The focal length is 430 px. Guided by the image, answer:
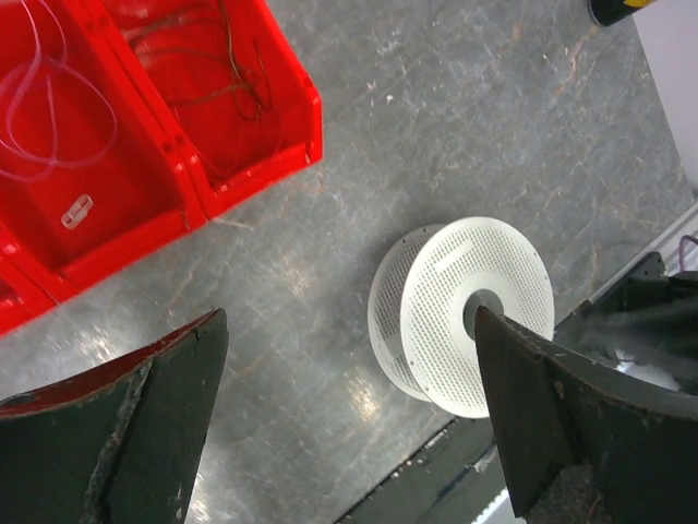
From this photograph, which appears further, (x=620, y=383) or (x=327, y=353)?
(x=327, y=353)

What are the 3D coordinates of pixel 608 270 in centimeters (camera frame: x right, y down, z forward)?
(36.8, 1.0, 61.9)

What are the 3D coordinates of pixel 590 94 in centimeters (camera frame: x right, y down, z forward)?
(34.2, -24.6, 61.8)

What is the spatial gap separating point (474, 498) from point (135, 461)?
0.501 m

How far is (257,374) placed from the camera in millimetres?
393

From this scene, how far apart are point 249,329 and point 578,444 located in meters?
0.341

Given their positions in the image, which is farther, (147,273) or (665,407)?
(147,273)

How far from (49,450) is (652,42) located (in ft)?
2.963

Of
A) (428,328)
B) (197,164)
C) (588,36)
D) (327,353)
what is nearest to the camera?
(197,164)

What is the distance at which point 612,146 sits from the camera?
0.635 meters

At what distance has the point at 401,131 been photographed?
0.472m

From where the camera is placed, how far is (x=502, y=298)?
1.441ft

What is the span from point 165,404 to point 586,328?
61.2 cm

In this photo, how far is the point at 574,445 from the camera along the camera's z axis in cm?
8.3

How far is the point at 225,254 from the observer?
0.385 metres

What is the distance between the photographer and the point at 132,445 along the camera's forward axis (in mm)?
86

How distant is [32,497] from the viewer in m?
0.062
